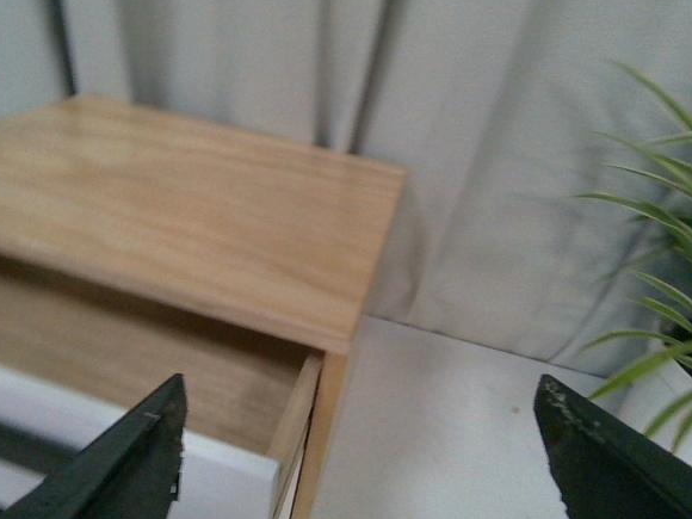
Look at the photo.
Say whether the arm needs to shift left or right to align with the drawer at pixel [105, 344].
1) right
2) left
2
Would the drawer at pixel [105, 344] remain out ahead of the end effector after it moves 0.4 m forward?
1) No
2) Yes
1
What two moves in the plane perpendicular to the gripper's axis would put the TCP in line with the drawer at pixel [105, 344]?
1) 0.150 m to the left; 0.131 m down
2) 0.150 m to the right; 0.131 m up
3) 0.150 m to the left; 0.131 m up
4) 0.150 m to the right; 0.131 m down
1
